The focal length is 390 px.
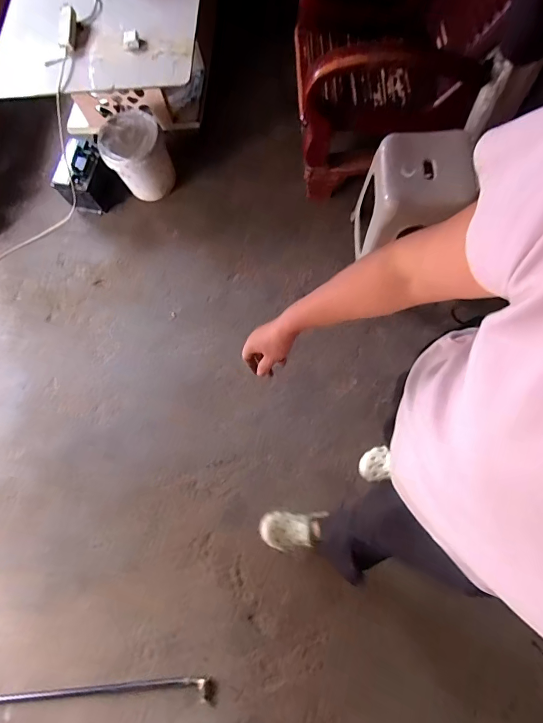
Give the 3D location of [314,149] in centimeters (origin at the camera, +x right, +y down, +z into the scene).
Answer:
(15.3, -75.9, 138.5)

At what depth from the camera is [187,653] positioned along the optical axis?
1.283 m

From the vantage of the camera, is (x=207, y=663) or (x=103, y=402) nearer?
(x=207, y=663)

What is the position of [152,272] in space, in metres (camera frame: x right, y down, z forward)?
(-0.479, -0.356, 1.555)

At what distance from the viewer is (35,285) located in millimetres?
1604

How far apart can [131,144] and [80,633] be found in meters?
1.822

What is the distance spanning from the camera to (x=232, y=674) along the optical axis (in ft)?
4.134

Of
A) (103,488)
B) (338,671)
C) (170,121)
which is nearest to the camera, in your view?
(338,671)

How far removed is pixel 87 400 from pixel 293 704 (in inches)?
49.98

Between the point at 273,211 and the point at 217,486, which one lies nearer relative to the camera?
the point at 217,486

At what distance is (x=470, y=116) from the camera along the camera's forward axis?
127.7cm

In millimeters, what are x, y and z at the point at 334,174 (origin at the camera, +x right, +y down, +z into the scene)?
(238, -704, 1454)

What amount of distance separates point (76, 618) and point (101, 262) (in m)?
1.336

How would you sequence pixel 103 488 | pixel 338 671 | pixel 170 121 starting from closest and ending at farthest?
pixel 338 671
pixel 103 488
pixel 170 121

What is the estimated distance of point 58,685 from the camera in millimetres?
1271

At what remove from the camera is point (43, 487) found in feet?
4.663

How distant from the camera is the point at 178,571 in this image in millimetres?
1346

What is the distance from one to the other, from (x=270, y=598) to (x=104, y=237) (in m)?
1.561

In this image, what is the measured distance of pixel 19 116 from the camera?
1604mm

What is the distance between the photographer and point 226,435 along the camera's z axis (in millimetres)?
1438

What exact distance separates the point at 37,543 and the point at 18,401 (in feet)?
1.717

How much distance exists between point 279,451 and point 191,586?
54.8 cm

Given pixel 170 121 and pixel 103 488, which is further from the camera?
pixel 170 121
